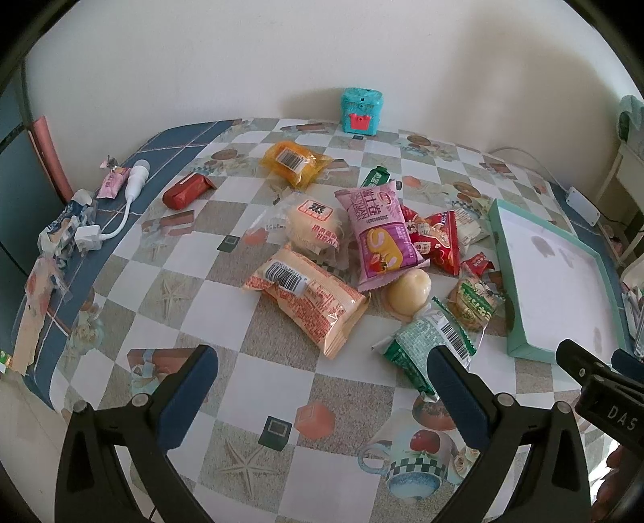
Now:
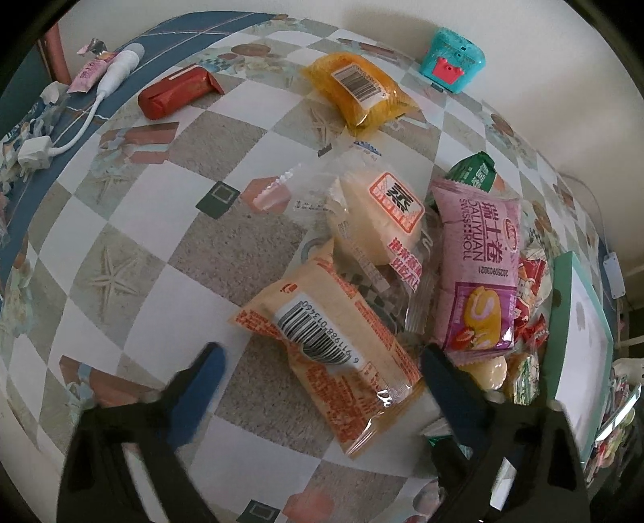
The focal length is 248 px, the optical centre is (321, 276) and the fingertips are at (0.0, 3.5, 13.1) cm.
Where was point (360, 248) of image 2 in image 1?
[301, 237]
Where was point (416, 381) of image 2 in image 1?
[359, 299]
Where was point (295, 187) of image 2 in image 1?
[266, 223]
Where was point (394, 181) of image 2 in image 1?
[313, 202]
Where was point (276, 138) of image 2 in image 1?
[254, 206]
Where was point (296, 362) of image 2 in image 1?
[280, 299]
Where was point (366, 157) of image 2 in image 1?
[296, 196]
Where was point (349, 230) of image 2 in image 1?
[294, 231]
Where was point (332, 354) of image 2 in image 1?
[292, 279]
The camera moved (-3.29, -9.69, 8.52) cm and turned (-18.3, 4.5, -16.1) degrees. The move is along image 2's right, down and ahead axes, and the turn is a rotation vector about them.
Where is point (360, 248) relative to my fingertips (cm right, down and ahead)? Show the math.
Same point in image 1: (301, 237)
Lens distortion: small
Corrected for the turn = (301, 237) rotated by (18.3, -4.5, 16.1) degrees = (303, 141)
Shift in y = 141 − 248 = -107 px
Pixels from centre = 141 − 276 = -135 px
Depth = (focal length × move down − pixels from centre × move ahead) ÷ shift = (248 × (-9.69) − (-135) × 8.52) ÷ (-107) = (-2403.12 − (-1150.2)) ÷ (-107) = -1252.92 ÷ (-107) = 11.7 cm
Right of the camera = (x − centre x) × depth ÷ focal length = (360 − 321) × 11.7 ÷ 248 = 1.8 cm
Down from the camera = (y − centre y) × depth ÷ focal length = (248 − 276) × 11.7 ÷ 248 = -1.3 cm
From the fingertips = (right, down, depth) − fingertips = (1.8, -1.3, 11.7) − (0.0, 3.5, 13.1) = (1.8, -4.8, -1.4) cm
If I closed now, would that point be between the fingertips? no
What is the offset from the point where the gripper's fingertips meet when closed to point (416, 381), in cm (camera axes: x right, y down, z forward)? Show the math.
Same point in image 1: (359, 299)
Lens distortion: too large to triangulate
Depth ≈ 11.5 cm
Right of the camera ≈ 5.0 cm
Down from the camera ≈ 5.5 cm
From the fingertips = (right, down, depth) − fingertips = (5.0, 5.5, 11.5) − (0.0, 3.5, 13.1) = (5.0, 2.0, -1.6) cm
If I closed now, would that point be between the fingertips? no
